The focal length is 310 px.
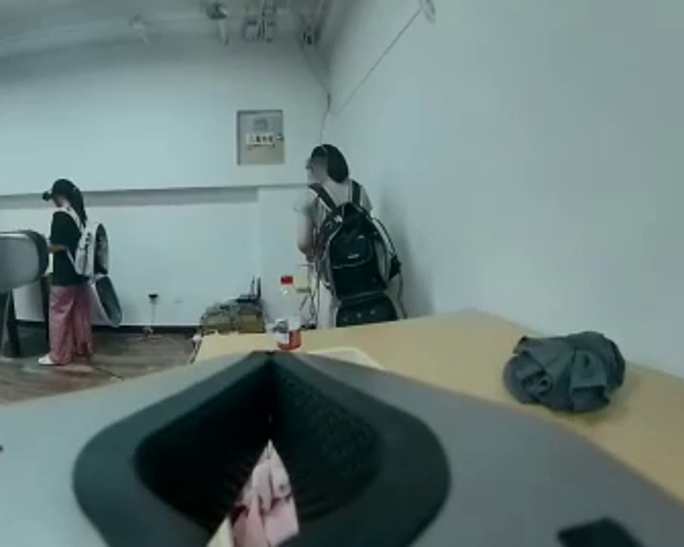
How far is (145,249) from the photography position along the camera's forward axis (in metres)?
2.68

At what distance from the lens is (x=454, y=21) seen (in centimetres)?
104.9

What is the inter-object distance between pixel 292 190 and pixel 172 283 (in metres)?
1.57

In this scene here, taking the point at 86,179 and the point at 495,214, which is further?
the point at 86,179

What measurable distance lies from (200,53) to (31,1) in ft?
6.05

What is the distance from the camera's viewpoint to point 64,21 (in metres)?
1.46

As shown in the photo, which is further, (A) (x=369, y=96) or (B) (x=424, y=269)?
(A) (x=369, y=96)

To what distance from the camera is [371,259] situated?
5.064 feet

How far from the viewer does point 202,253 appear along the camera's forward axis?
287.4 centimetres

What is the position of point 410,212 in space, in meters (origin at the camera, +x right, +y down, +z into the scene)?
(0.395, -0.336, 1.760)

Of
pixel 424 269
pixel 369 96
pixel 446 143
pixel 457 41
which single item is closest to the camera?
pixel 457 41

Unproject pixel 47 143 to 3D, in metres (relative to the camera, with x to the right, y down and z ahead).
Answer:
(-2.954, -1.187, 2.015)

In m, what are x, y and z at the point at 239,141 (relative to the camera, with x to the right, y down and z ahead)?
(-0.982, -1.281, 2.687)

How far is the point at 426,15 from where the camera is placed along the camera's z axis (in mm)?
1159

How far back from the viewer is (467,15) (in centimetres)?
97.5

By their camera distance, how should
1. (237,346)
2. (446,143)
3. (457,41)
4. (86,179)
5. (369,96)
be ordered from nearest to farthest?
(237,346)
(457,41)
(446,143)
(369,96)
(86,179)

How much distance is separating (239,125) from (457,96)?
7.290 feet

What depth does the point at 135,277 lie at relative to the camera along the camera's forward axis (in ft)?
8.89

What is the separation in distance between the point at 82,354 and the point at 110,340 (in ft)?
1.34

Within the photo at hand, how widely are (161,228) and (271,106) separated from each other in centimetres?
169.3

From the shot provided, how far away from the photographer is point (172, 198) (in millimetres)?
2657

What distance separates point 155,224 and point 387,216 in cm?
223.4

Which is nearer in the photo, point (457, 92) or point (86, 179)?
point (457, 92)
